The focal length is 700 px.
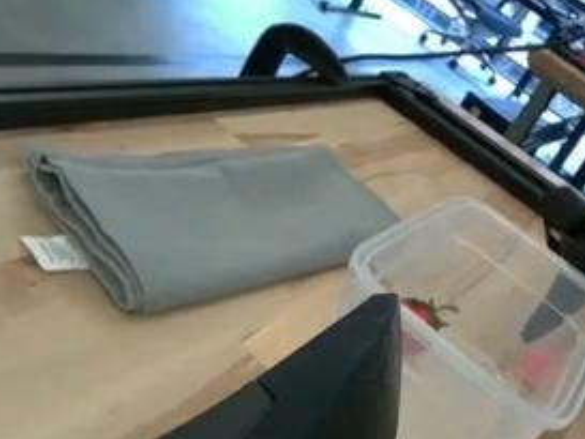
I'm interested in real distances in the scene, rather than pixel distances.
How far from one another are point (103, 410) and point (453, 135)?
1.873ft

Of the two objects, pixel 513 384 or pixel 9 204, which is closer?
pixel 9 204

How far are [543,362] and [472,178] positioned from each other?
33.5cm

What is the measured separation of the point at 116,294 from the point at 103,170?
80 mm

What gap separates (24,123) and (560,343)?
1.131 feet

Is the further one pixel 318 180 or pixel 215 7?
pixel 215 7

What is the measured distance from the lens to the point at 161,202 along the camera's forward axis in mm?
410

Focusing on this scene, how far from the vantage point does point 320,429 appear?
0.07 meters

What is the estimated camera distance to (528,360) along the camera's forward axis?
440 mm

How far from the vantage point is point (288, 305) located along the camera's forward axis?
407 mm

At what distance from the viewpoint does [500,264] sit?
431 mm

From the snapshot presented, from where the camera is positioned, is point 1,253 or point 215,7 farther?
point 215,7

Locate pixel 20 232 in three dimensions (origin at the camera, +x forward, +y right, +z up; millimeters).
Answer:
(370, -127, -6)

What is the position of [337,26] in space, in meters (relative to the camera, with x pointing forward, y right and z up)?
(3.813, 0.251, 1.055)

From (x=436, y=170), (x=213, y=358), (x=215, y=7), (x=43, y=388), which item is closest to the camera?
(x=43, y=388)

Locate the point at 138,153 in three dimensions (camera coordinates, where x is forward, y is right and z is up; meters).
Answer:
(0.478, -0.095, 0.043)

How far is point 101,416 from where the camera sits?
0.988ft

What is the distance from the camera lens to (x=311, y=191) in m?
0.51

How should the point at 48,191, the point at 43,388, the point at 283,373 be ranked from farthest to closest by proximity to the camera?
the point at 48,191 → the point at 43,388 → the point at 283,373

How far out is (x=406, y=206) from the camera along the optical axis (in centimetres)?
59.7

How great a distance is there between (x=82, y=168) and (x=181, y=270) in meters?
0.08

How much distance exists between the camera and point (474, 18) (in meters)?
3.72

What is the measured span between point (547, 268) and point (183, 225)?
218mm
